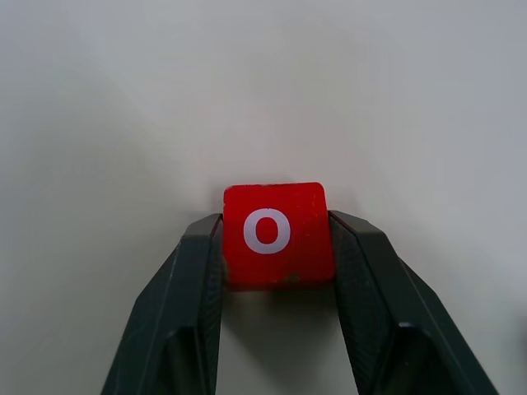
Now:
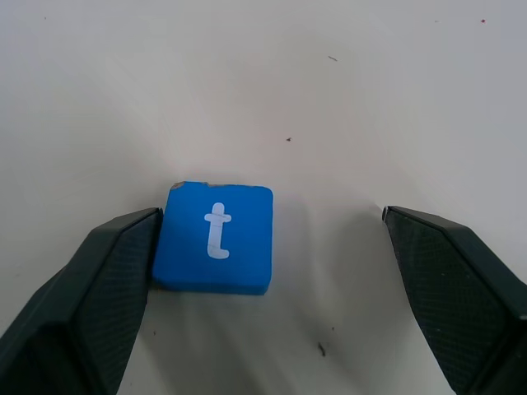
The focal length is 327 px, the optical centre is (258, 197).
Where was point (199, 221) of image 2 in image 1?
moved
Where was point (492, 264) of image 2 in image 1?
on the gripper
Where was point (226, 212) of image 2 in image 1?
moved
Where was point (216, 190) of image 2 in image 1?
moved
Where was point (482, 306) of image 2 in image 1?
on the gripper
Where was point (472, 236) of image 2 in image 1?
on the gripper
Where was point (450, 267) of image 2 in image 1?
on the gripper
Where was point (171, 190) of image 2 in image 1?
moved
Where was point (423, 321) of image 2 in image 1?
on the gripper
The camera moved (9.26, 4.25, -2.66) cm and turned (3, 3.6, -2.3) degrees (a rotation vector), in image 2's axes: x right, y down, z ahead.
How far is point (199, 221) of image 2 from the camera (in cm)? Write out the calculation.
Match in image 1: it moved, so can't triangulate
Depth ≈ 9.0 cm
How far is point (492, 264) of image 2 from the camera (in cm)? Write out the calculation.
Match in image 1: it moves with the camera, so can't triangulate
Depth ≈ 6.4 cm
